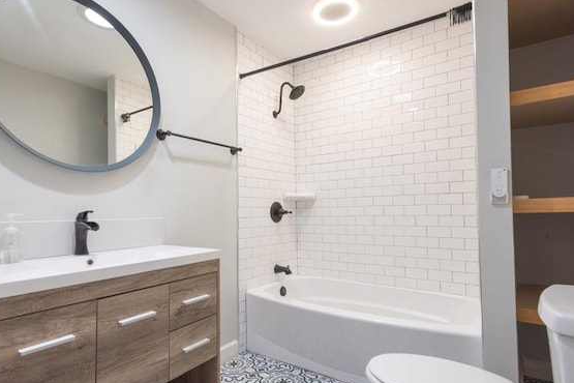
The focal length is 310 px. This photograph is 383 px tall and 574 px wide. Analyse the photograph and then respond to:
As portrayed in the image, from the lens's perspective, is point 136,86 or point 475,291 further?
point 475,291

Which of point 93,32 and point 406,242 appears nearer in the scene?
point 93,32

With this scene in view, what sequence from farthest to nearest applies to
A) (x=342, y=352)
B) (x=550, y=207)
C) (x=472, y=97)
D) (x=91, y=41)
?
(x=472, y=97) > (x=342, y=352) > (x=91, y=41) > (x=550, y=207)

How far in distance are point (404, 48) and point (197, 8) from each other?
67.0 inches

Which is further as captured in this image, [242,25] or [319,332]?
[242,25]

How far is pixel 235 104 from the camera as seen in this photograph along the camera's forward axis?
256 centimetres

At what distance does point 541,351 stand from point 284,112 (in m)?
2.69

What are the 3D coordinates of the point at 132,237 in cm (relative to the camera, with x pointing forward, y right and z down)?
(170, -86, 26)

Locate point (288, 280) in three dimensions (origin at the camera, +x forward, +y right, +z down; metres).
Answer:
(2.93, 0.01, 0.84)

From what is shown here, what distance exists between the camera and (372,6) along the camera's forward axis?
241 cm

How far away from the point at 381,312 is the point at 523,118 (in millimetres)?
1763

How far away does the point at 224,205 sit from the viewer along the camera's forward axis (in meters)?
2.40

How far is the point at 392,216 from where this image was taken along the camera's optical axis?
2.71 metres

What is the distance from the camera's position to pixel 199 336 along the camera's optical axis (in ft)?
4.74

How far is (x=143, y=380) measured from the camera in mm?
1177

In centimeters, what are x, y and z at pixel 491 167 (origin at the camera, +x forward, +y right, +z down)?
(136, 85, -10)

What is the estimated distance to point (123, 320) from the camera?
3.68ft

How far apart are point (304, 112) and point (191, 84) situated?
1358 mm

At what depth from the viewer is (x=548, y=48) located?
213 cm

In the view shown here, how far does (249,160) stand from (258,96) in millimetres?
603

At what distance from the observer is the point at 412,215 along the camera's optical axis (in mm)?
2627

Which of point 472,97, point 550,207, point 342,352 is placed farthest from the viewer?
point 472,97

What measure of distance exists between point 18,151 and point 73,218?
37 centimetres
